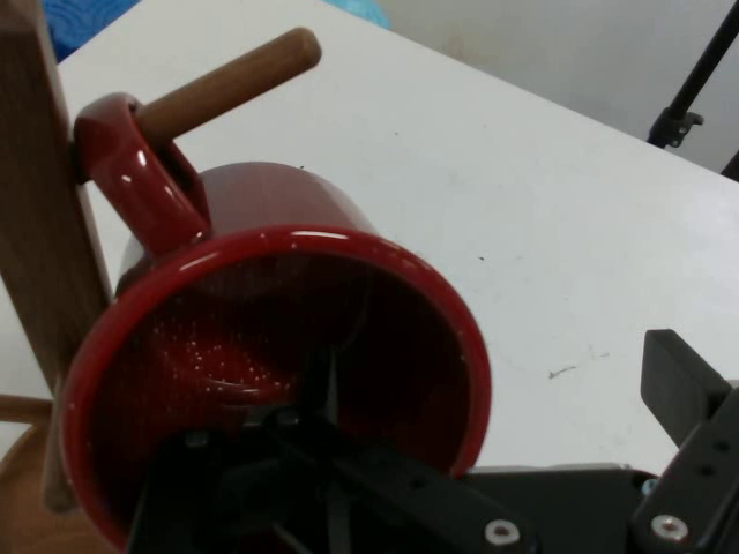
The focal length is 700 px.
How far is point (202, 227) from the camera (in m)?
0.163
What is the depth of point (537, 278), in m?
0.523
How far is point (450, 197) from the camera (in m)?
0.559
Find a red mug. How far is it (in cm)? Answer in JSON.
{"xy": [260, 268], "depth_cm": 24.6}
